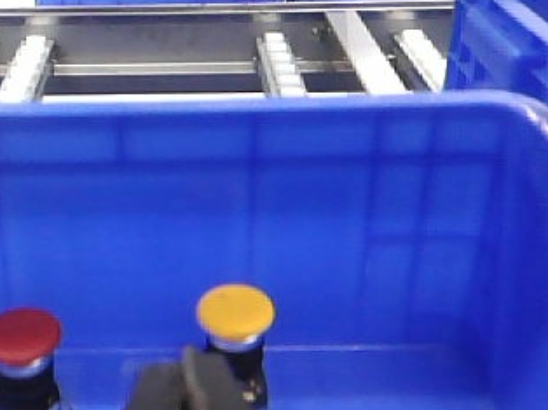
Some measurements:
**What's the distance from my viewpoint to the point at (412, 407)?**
Somewhere near 0.468 m.

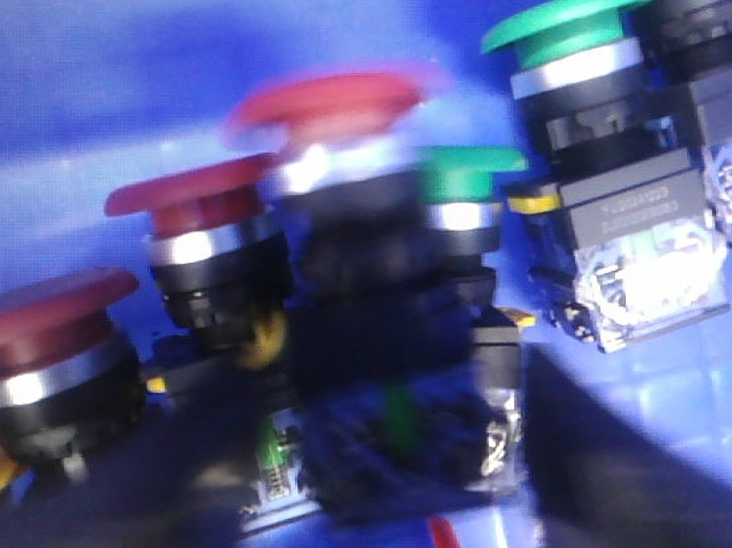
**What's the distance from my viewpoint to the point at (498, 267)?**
Somewhere near 0.167 m.

